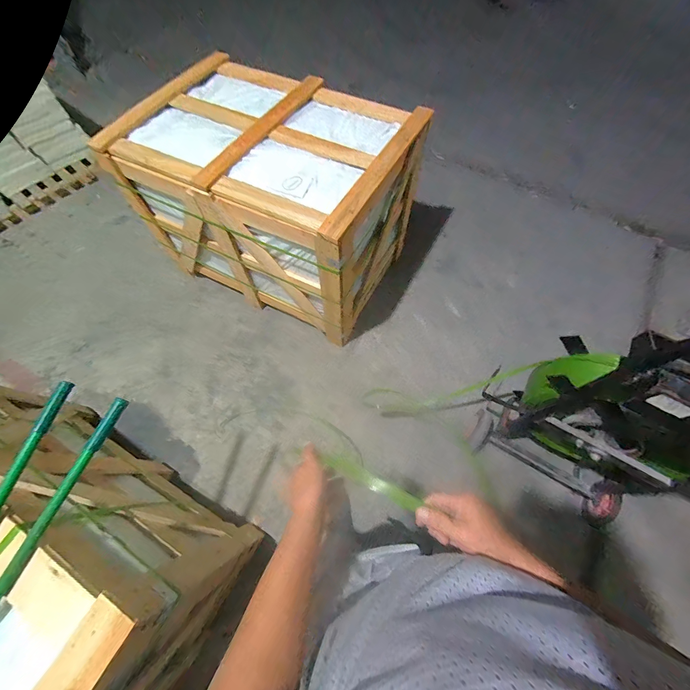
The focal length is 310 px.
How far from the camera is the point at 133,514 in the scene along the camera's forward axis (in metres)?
0.835

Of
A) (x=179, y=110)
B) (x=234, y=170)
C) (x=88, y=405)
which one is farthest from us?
(x=88, y=405)

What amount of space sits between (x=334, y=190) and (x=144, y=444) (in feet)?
4.458

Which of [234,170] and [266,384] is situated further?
[266,384]

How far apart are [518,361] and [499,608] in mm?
1977

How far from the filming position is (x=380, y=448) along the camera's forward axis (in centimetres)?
141.8

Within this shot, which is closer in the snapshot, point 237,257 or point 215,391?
point 237,257

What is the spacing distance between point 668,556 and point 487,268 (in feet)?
5.563

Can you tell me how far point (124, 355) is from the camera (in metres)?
1.667

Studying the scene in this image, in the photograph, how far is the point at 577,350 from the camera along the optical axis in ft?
3.287

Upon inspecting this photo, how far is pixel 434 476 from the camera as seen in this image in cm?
136.7

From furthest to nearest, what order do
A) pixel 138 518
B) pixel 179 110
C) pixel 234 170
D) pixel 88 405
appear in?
1. pixel 88 405
2. pixel 179 110
3. pixel 234 170
4. pixel 138 518

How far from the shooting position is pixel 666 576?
1513mm

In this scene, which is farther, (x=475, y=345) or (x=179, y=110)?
(x=475, y=345)

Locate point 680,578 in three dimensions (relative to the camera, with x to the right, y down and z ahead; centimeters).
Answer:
(161.0, 112.1, 149.2)

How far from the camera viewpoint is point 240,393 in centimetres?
151.3

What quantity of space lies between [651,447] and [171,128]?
2125 millimetres

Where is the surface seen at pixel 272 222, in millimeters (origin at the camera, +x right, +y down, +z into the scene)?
(-247, -417, 1058)

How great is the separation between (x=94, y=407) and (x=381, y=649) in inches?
70.93

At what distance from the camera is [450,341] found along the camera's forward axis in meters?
1.779

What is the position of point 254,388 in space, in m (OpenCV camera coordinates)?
(-0.439, 0.213, 1.516)

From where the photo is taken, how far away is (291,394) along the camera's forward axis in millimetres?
1488

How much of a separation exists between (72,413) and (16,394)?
203mm
